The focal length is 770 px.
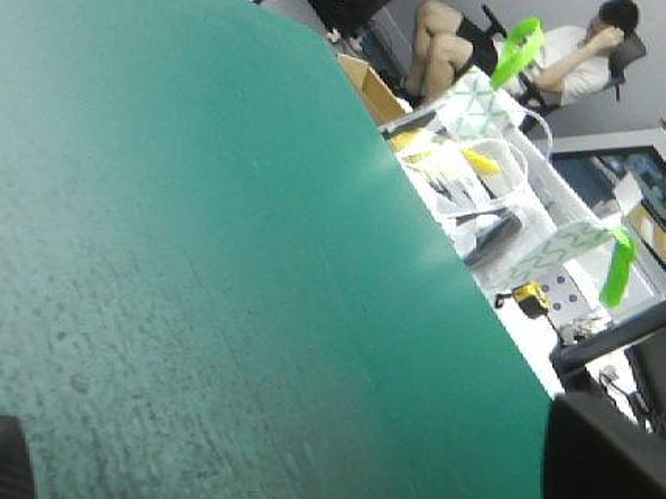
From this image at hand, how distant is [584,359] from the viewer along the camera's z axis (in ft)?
3.09

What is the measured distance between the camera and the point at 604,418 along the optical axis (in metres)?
0.11

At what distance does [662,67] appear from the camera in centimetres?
290.8

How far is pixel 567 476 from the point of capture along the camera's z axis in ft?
0.37

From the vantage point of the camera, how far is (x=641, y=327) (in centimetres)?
92.2

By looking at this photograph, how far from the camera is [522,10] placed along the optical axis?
3.03 m

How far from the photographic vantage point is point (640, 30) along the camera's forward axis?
9.543ft
